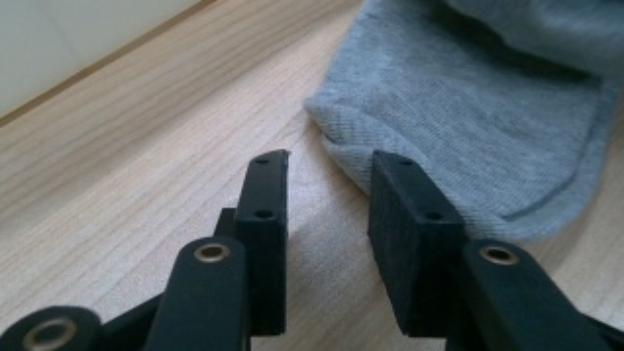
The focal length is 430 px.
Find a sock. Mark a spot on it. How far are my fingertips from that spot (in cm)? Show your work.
Where the fingertips would meet: at (325, 191), depth ≈ 11.4 cm
Sock: at (440, 95), depth ≈ 11.7 cm
Forward = object depth − fingertip depth = 11.7 − 11.4 = 0.3 cm
Right of the fingertips ≈ 3.2 cm
Down from the fingertips ≈ -2.6 cm
Distance = √(forward² + right² + down²) = √(0.3² + 3.2² + (-2.6)²) = 4.1 cm
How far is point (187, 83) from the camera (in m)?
0.147
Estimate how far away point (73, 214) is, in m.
0.121
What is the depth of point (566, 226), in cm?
10.3
